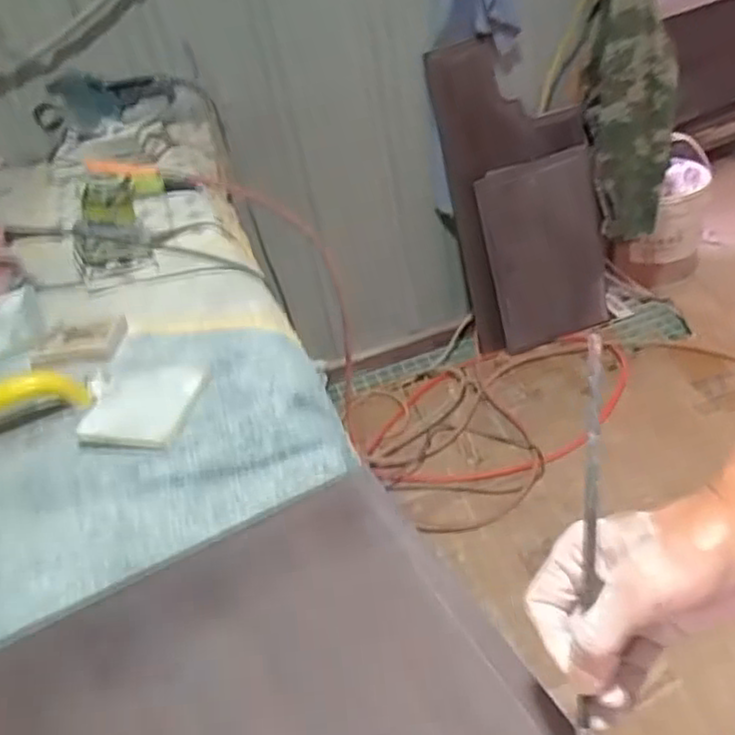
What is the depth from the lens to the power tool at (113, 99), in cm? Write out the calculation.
Opposite edges: (46, 92), (174, 99)
Physical size across the line of sight ~ 25.3 cm
Apparent size = sqrt((174 - 46)**2 + (99 - 92)**2) = 128 px
Focal length ~ 710 px
Depth = focal length * physical size / apparent size = 710 * 25.3 / 128 = 140.3 cm
